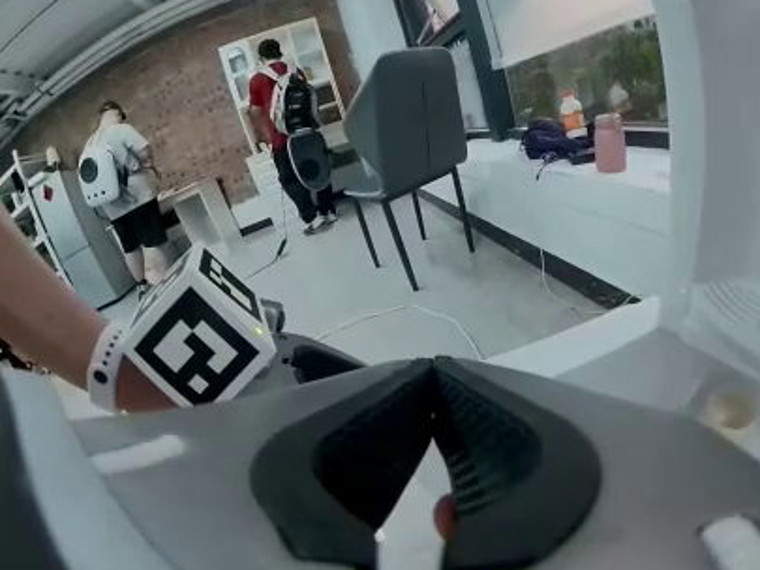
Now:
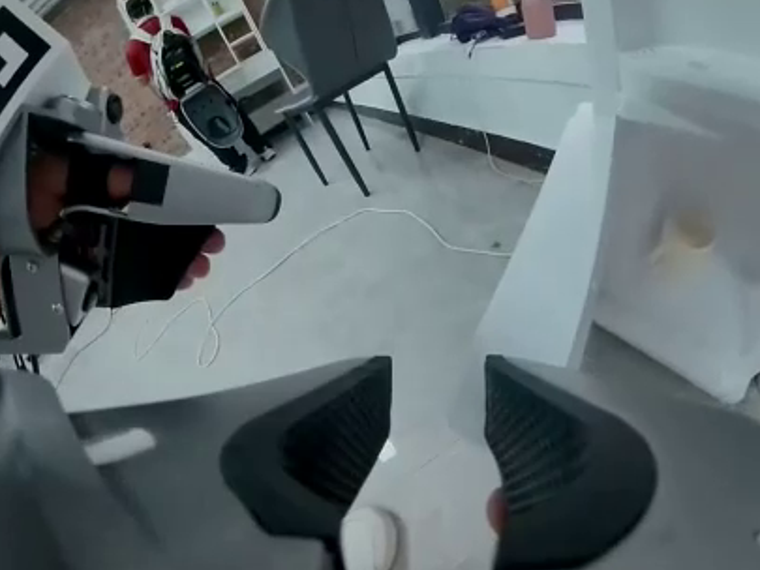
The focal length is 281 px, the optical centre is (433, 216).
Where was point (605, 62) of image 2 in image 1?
[678, 289]
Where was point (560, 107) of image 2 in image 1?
[620, 245]
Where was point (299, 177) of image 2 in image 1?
[353, 252]
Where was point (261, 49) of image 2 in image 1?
[341, 122]
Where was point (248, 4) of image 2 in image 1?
[336, 76]
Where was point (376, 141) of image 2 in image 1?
[433, 231]
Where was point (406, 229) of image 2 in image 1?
[447, 338]
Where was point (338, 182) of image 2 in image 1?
[389, 268]
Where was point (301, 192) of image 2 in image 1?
[353, 269]
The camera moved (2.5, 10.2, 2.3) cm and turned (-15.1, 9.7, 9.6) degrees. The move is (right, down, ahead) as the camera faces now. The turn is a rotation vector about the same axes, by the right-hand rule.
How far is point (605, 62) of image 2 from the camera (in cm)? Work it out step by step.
Match in image 1: (678, 289)
Lens distortion: too large to triangulate
Depth by eye ≈ 19.5 cm
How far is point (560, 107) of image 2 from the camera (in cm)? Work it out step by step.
Match in image 1: (620, 245)
Lens distortion: too large to triangulate
Depth by eye ≈ 63.3 cm
